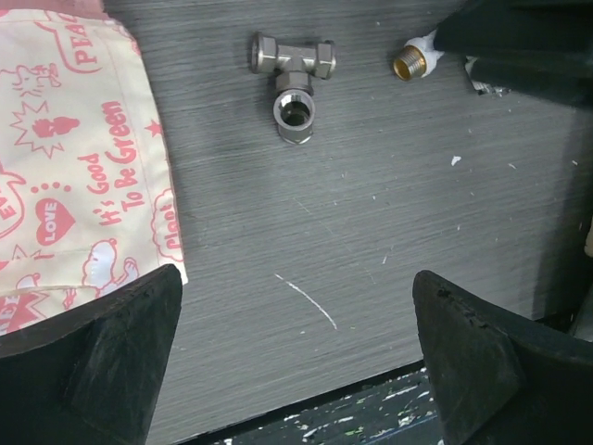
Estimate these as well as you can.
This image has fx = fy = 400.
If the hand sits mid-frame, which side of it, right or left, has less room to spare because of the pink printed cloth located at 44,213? Left.
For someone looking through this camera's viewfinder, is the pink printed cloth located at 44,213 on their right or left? Left.
